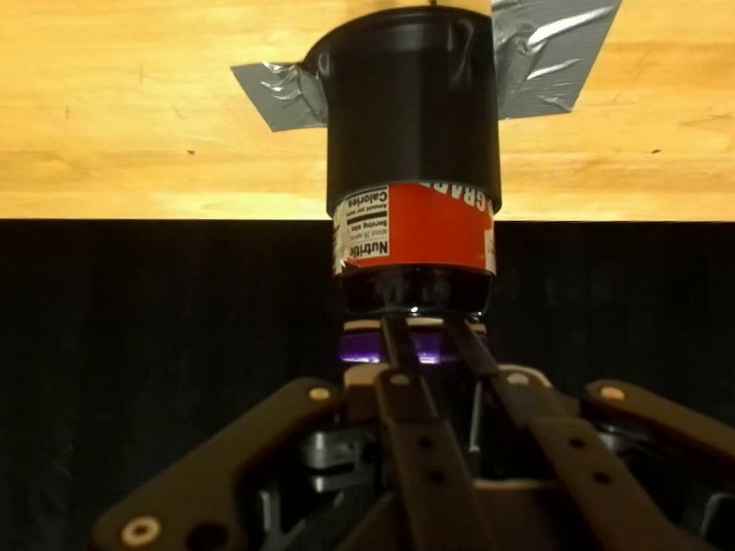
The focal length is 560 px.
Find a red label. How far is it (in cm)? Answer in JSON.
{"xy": [404, 223], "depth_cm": 22.6}
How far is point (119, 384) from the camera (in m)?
0.721
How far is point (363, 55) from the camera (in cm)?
23.8
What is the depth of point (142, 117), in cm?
32.1
